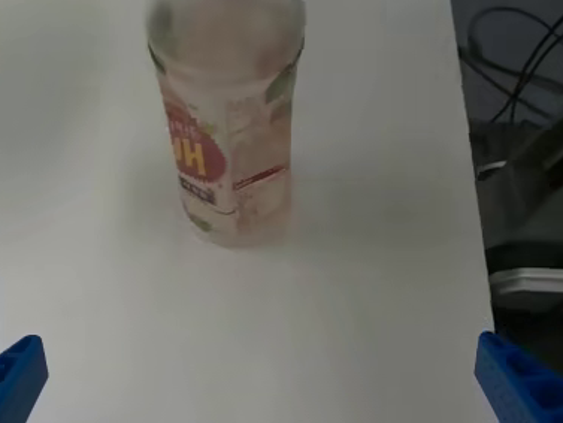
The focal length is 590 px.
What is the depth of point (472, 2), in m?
1.592
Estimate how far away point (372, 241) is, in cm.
35.6
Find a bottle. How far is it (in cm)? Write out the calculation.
Pixel: (226, 78)
Opposite edges: (148, 40), (301, 54)
Apparent span = √((301 − 148)² + (54 − 40)²) = 154 px
Physical span ≈ 6.3 cm
Distance from the camera = focal length × physical span ÷ apparent span = 590 × 6.3 ÷ 154 = 24.1 cm
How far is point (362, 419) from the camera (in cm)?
29.9
